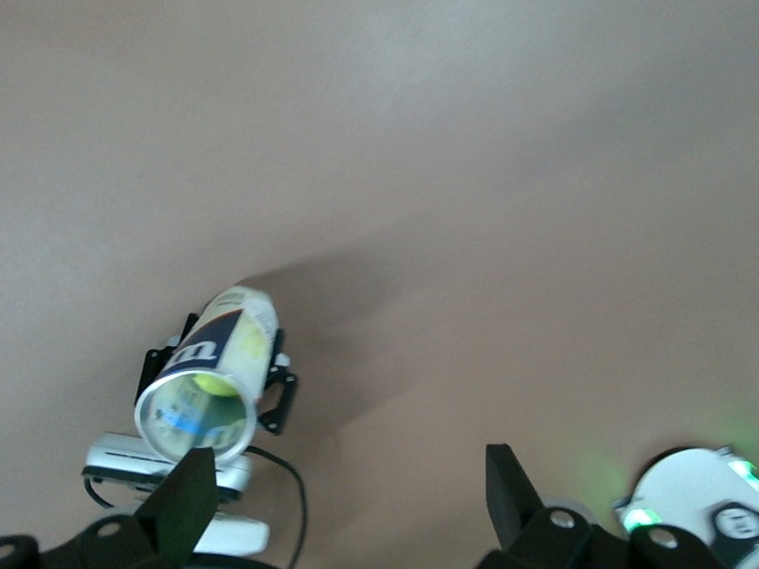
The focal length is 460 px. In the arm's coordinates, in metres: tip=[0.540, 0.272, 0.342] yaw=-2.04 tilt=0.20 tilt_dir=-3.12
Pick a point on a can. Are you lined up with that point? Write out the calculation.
Can: pixel (227, 338)
Going straight down, the gripper lands at: (338, 251)
Error right in the picture ≈ -0.089 m
Error up in the picture ≈ -0.034 m
Picture right, in the arm's axes = (cos(yaw), sin(yaw)) = (cos(-2.04), sin(-2.04)) = (-0.452, -0.892)
Picture up, in the arm's axes = (-sin(yaw), cos(yaw)) = (0.892, -0.452)
Move = error right × picture right + error up × picture up = -0.089 × (-0.452, -0.892) + (-0.034) × (0.892, -0.452) = (0.010, 0.095) m
Target = tip + move = (0.540, 0.272) + (0.010, 0.095) = (0.550, 0.367) m
Distance to move = √(0.010² + 0.095²) = 0.096 m
Lined up (within 0.02 m)? 0.096 ≥ 0.02, so no
